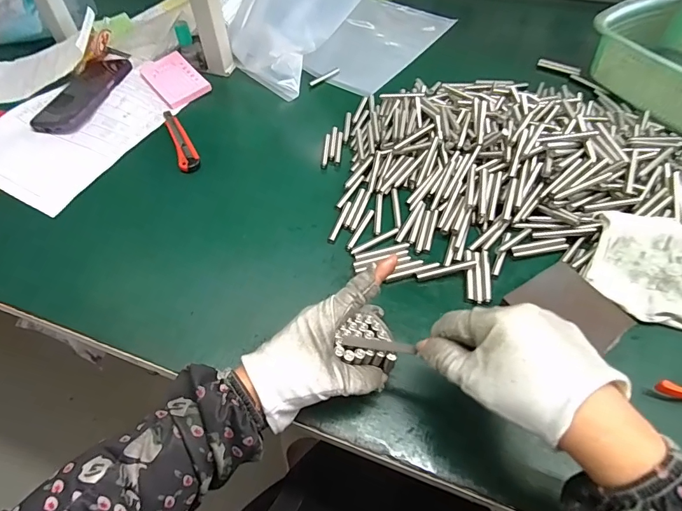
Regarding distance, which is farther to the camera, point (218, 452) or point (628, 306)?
point (628, 306)

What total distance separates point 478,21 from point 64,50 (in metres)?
0.821

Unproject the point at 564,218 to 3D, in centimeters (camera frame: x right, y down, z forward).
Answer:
(22.9, -3.8, 44.0)

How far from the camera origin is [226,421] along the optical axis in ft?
0.901

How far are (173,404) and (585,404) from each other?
251 millimetres

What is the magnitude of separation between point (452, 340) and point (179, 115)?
503 mm

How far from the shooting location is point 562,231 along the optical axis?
0.439 metres

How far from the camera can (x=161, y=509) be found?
0.255 metres

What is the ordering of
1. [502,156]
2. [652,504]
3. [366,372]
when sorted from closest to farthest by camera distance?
[652,504] → [366,372] → [502,156]

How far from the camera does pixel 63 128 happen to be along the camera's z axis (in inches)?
21.37

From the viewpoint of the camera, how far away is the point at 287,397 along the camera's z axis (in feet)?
0.954

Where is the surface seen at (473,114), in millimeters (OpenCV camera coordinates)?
(156, -168, 500)

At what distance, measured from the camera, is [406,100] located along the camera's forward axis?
55.8 cm

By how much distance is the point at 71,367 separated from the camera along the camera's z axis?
177.3cm

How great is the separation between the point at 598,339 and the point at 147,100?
0.629 meters

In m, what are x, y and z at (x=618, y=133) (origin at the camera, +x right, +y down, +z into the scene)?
(0.308, -0.136, 0.480)

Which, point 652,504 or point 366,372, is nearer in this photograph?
point 652,504

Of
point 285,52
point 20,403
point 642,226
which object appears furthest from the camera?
point 20,403

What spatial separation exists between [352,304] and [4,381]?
205.0 cm

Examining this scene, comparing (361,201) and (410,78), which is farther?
(410,78)

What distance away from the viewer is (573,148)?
0.471 meters

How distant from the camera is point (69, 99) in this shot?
621mm

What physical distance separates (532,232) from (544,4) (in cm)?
66.7
